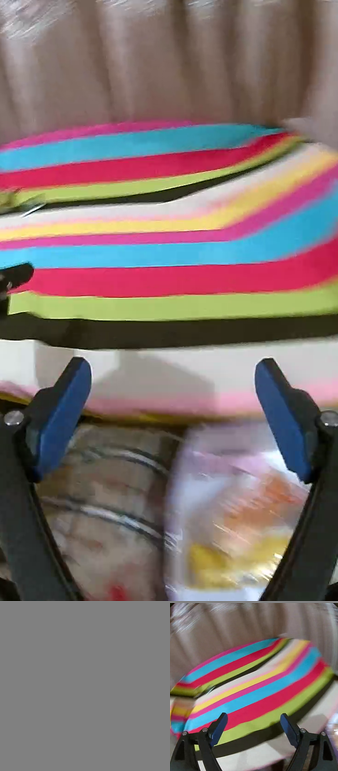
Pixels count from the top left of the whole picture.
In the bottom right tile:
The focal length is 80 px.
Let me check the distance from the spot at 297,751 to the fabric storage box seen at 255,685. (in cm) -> 31.9
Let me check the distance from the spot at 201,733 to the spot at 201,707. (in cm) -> 36.5
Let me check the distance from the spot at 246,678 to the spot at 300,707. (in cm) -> 30.1
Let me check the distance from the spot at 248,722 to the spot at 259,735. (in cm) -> 6.0
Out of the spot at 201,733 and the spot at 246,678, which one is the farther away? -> spot at 246,678
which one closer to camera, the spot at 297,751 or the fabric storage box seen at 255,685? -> spot at 297,751
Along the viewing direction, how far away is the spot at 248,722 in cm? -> 23.3
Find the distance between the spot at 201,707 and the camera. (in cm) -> 34.3
